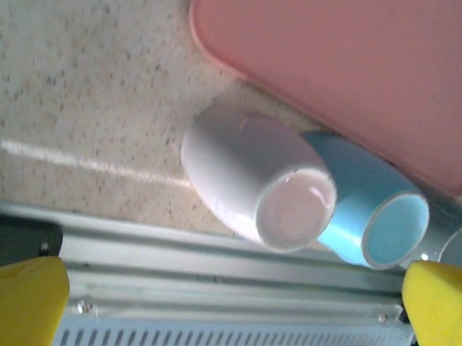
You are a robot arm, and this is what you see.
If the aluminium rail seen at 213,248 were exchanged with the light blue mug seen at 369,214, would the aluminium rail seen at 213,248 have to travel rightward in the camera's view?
yes
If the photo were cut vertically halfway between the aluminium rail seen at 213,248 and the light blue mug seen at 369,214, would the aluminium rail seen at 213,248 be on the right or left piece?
left
